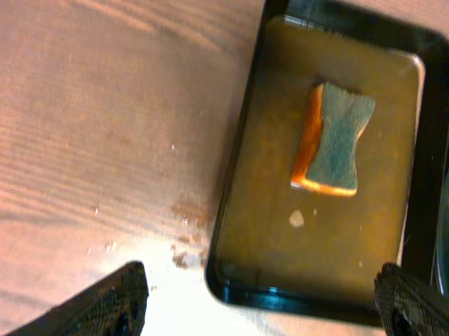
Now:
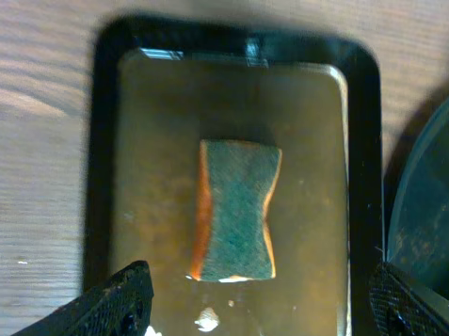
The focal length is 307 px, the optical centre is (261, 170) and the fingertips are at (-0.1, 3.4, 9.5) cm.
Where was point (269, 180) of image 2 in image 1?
[364, 120]
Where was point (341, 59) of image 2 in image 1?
[425, 50]
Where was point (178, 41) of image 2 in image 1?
[311, 13]
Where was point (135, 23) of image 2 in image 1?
out of view
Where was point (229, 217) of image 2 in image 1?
[331, 139]
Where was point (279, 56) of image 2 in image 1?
[378, 40]
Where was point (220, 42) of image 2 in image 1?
[338, 21]
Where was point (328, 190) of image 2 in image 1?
[399, 146]
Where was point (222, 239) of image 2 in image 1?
[325, 153]
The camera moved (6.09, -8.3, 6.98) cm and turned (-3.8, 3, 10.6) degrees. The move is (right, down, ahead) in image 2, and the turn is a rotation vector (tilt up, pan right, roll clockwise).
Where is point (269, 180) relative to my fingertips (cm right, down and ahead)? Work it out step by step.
In image 1: (364, 120)
Lens distortion: small
Corrected for the turn = (364, 120) rotated by (3.8, -3, -10.6) degrees = (335, 83)
Parallax in y = 83 − 180 = -97 px
Pixels from centre = 83 − 170 = -87 px
Depth = (focal length × move down − pixels from centre × move ahead) ÷ parallax = (307 × (-8.3) − (-87) × 6.98) ÷ (-97) = (-2548.1 − (-607.26)) ÷ (-97) = -1940.84 ÷ (-97) = 20.0 cm
Right of the camera = (x − centre x) × depth ÷ focal length = (269 − 261) × 20.0 ÷ 307 = 0.5 cm
Down from the camera = (y − centre y) × depth ÷ focal length = (180 − 170) × 20.0 ÷ 307 = 0.7 cm
From the fingertips = (right, down, depth) − fingertips = (0.5, 0.7, 20.0) − (-0.1, 3.4, 9.5) = (0.6, -2.7, 10.5) cm
If I closed now, would that point be between the fingertips? no
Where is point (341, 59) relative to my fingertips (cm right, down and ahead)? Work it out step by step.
In image 1: (425, 50)
Lens distortion: small
Corrected for the turn = (425, 50) rotated by (3.8, -3, -10.6) degrees = (383, 2)
Parallax in y = 2 − 59 = -57 px
Pixels from centre = 2 − 170 = -168 px
Depth = (focal length × move down − pixels from centre × move ahead) ÷ parallax = (307 × (-8.3) − (-168) × 6.98) ÷ (-57) = (-2548.1 − (-1172.64)) ÷ (-57) = -1375.46 ÷ (-57) = 24.1 cm
Right of the camera = (x − centre x) × depth ÷ focal length = (341 − 261) × 24.1 ÷ 307 = 6.3 cm
Down from the camera = (y − centre y) × depth ÷ focal length = (59 − 170) × 24.1 ÷ 307 = -8.7 cm
From the fingertips = (right, down, depth) − fingertips = (6.3, -8.7, 24.1) − (-0.1, 3.4, 9.5) = (6.4, -12.1, 14.6) cm
If I closed now, would that point be between the fingertips? no
